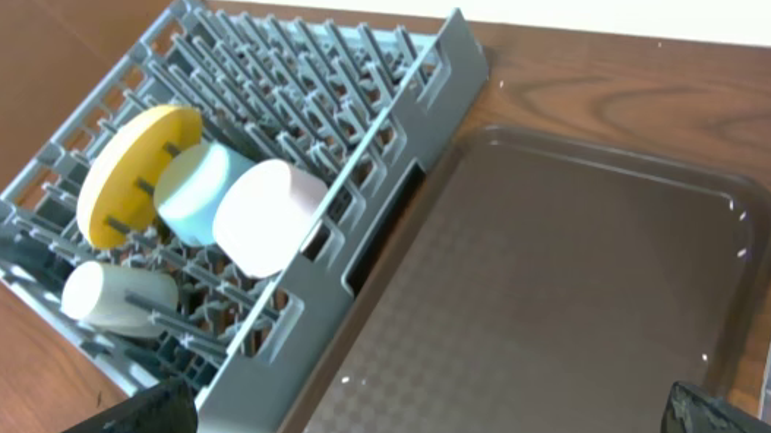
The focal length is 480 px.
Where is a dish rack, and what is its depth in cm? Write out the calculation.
Pixel: (379, 79)
Opposite edges: (101, 369), (306, 23)
Size in pixels = √((306 - 101)² + (369 - 23)²) = 402 px
Actual size ≈ 44.3 cm
Depth = focal length · actual size / size in pixels = 480 · 44.3 / 402 = 52.9 cm
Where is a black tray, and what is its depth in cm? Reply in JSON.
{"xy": [565, 287], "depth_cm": 40.4}
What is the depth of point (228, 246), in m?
0.427
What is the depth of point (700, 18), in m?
0.461
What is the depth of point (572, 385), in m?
0.366
